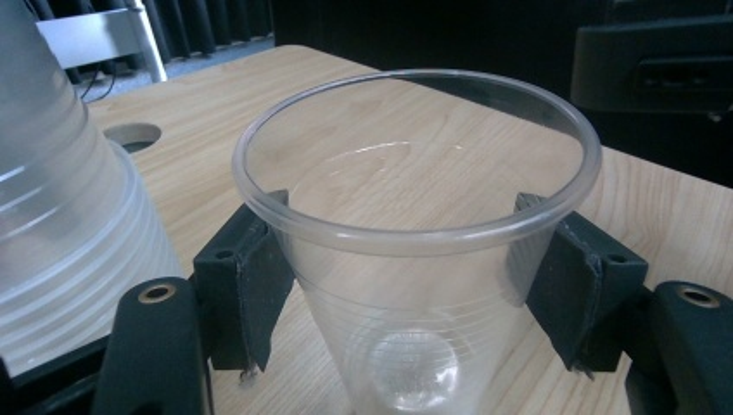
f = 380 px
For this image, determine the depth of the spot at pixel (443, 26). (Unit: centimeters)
108.7 centimetres
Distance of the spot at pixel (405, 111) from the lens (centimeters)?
12.2 centimetres
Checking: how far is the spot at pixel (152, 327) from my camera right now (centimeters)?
6.1 centimetres
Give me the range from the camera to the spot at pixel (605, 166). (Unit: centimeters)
28.5 centimetres
